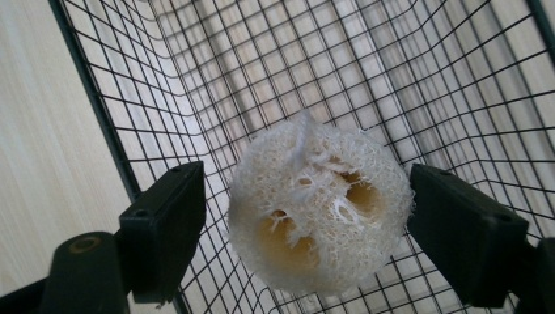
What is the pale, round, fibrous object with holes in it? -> A loofah slice
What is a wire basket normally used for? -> It is normally used for holding, storing or carrying things.
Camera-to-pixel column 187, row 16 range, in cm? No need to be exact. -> Estimated at 18 centimetres.
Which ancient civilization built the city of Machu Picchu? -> The Inca civilization built Machu Picchu.
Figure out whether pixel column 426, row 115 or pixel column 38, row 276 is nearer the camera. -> The closer one is pixel column 426, row 115.
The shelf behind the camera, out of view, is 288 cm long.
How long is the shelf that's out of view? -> The shelf is 288 cm long.
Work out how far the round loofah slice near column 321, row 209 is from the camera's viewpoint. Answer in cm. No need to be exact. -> Roughly 9 centimetres from the viewpoint.
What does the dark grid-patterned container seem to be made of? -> Metal wire
